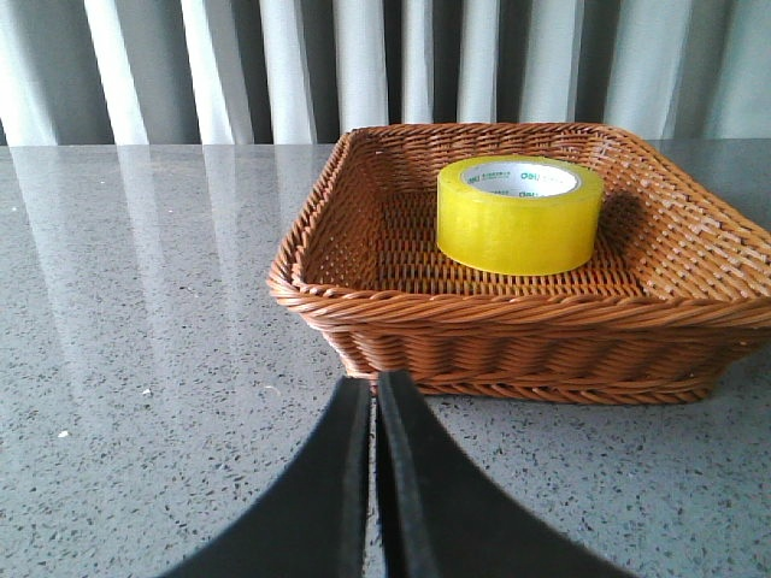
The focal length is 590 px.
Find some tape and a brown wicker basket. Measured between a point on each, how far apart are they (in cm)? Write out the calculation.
Tape: at (519, 214), depth: about 37.6 cm
Brown wicker basket: at (506, 351), depth: about 26.7 cm
Difference across the image: about 7.7 cm
Depth difference = 37.6 - 26.7 = 10.9 cm
Distance = sqrt(difference across the image^2 + depth difference^2) = sqrt(7.7^2 + 10.9^2) = 13.3 cm
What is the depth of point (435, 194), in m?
0.538
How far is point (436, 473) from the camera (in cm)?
7.6
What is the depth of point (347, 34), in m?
0.722
